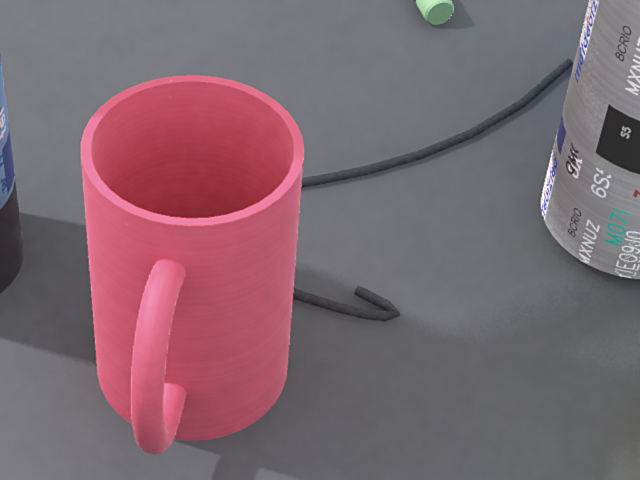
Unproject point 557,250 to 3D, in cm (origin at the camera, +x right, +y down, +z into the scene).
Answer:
(9.5, 0.4, 57.1)

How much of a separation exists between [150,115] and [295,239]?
6.3 centimetres

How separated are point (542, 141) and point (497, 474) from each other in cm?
17.7

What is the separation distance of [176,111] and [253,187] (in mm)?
39

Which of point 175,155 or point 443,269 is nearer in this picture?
point 175,155

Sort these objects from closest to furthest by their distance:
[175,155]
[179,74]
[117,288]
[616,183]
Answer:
[117,288]
[175,155]
[616,183]
[179,74]

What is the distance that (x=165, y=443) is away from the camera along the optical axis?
0.448 metres

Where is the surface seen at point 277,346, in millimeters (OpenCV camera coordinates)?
(-14, 36, 486)

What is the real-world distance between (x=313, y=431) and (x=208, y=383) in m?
0.049

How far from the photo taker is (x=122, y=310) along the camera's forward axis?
45.7 centimetres

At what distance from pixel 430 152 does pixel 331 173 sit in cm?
4.5

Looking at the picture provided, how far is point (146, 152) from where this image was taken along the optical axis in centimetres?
48.1

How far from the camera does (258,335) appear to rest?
46.9 centimetres

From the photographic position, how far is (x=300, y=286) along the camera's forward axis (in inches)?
21.62

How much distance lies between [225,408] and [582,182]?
0.529 feet

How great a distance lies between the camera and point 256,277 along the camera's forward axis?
0.447 meters

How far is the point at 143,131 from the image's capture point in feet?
1.552

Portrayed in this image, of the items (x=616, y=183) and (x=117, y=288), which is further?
(x=616, y=183)

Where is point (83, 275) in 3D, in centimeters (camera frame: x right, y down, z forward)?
(-9.0, 1.4, 54.6)

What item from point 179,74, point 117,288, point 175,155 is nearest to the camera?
point 117,288

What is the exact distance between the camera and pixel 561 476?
1.625 ft

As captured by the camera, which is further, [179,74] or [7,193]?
[179,74]

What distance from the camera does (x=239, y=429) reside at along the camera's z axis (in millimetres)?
500
